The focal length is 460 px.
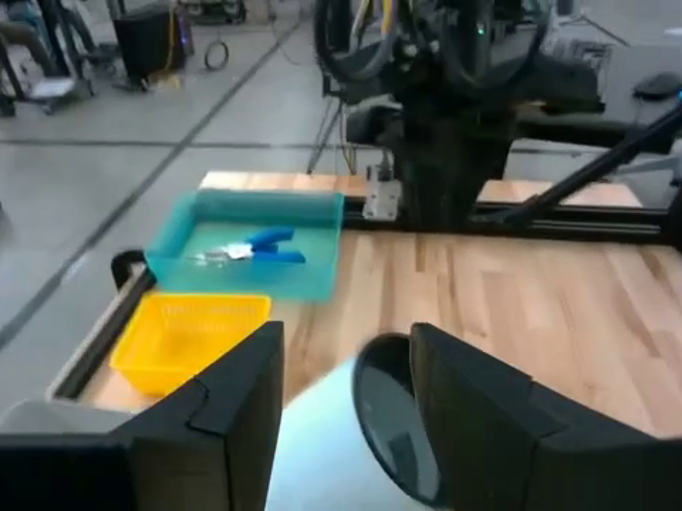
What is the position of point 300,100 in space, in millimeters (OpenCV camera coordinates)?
(-344, -1298, 3839)

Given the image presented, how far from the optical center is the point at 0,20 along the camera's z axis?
3403 mm

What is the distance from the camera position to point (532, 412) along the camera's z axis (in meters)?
0.066

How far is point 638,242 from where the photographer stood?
74.0 centimetres

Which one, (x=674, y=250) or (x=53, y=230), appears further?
(x=53, y=230)

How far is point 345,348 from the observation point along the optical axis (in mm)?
580

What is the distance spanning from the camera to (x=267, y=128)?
131.98 inches

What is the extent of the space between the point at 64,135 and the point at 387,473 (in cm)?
397.0

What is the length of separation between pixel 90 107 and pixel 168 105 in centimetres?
73.3

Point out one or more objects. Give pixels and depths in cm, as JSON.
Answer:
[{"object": "teal tray", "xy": [272, 277], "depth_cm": 64.4}]

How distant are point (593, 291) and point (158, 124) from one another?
11.544ft

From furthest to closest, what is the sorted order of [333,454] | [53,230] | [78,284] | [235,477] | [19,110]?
[19,110], [53,230], [78,284], [333,454], [235,477]

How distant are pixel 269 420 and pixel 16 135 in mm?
4328

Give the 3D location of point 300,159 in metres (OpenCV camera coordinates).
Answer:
(-0.262, -0.607, 2.915)

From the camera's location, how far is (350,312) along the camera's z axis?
631 millimetres

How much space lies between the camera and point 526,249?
740mm

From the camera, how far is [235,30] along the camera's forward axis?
17.075 feet

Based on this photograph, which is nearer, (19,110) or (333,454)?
(333,454)
